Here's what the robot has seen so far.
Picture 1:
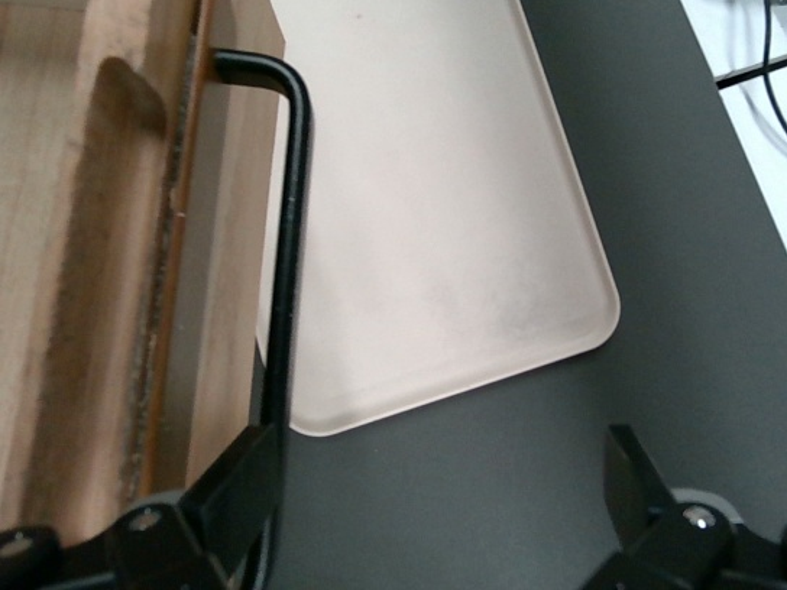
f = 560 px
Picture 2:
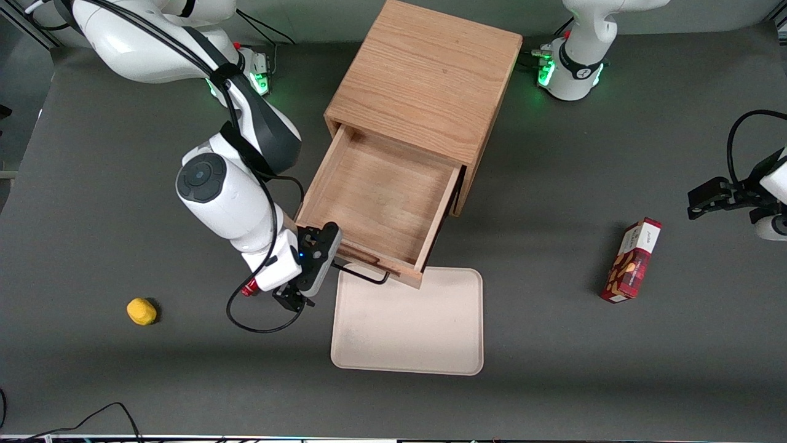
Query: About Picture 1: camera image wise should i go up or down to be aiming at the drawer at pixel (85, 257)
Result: up
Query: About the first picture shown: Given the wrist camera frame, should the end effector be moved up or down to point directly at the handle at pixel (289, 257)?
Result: up
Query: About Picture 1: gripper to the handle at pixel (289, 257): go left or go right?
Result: left
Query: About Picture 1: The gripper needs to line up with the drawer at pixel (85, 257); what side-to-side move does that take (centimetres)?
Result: left by 7.3
